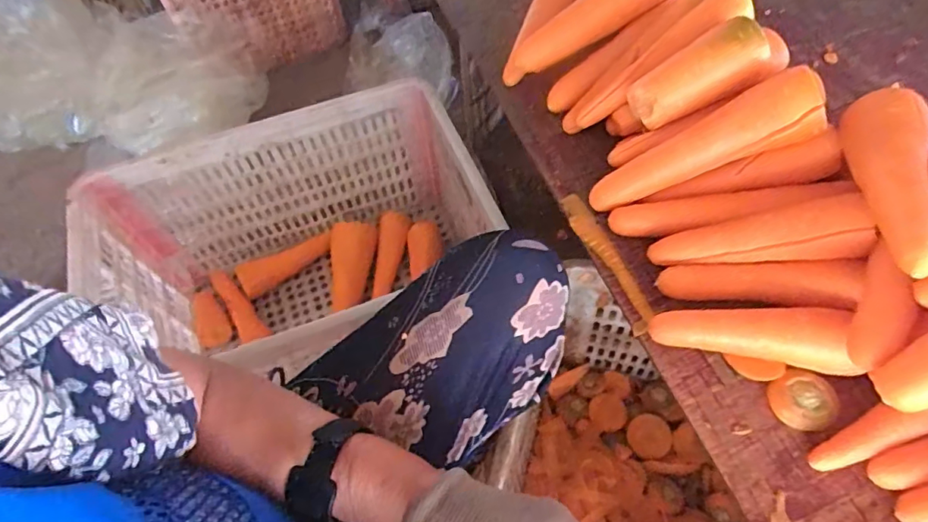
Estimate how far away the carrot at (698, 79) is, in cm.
52.3
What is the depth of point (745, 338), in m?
0.426
